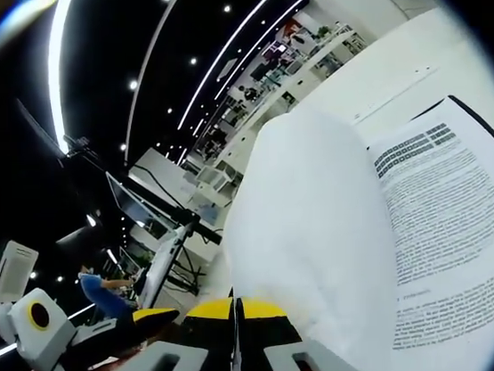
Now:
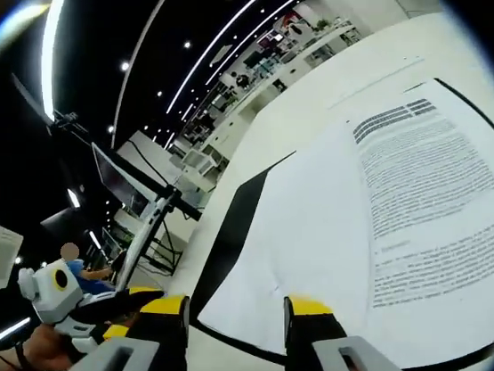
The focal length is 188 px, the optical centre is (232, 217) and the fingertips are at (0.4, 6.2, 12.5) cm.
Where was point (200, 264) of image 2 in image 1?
[224, 290]
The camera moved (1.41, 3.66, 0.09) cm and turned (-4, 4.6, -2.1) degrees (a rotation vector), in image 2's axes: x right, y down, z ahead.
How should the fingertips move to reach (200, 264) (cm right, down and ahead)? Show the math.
In image 1: (224, 290)
Lens distortion: too large to triangulate
Estimated depth ≈ 37.6 cm
Right of the camera ≈ -6.5 cm
Down from the camera ≈ 9.8 cm
Offset = (right, down, depth) - fingertips = (-6.5, 9.8, 37.6) - (0.4, 6.2, 12.5) = (-6.9, 3.6, 25.1) cm
Between the fingers? no
